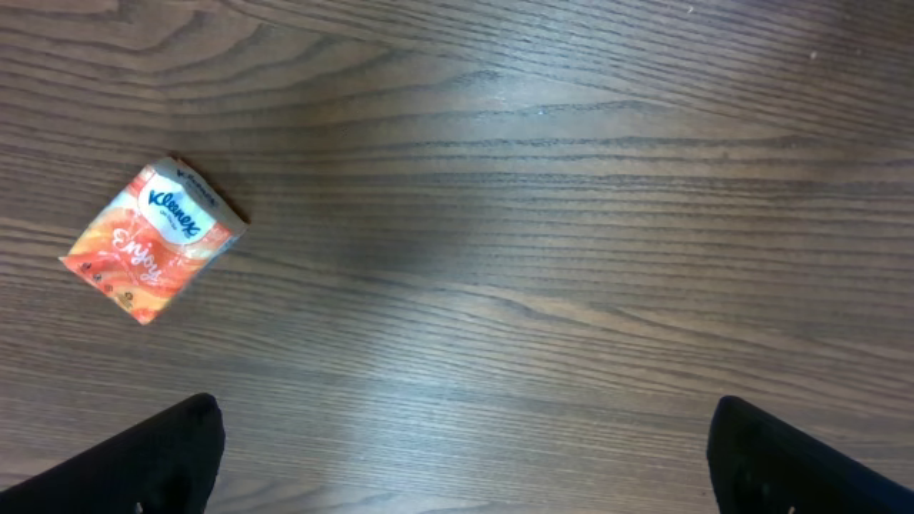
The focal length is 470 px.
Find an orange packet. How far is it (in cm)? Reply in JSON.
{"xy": [166, 226], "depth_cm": 23.0}
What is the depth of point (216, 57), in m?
0.232
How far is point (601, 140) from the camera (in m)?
0.256
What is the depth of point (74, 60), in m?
0.229
